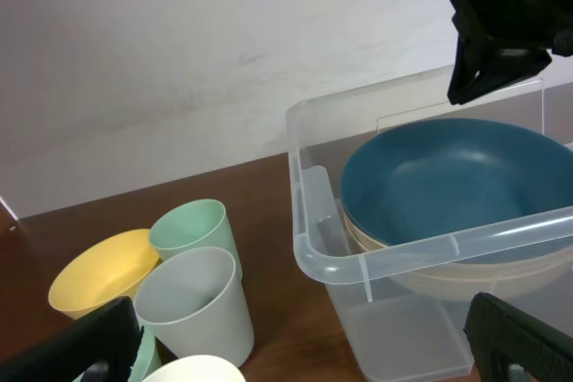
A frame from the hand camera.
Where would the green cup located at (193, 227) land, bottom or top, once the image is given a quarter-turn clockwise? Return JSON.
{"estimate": "top"}
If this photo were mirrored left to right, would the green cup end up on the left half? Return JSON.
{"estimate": "no"}
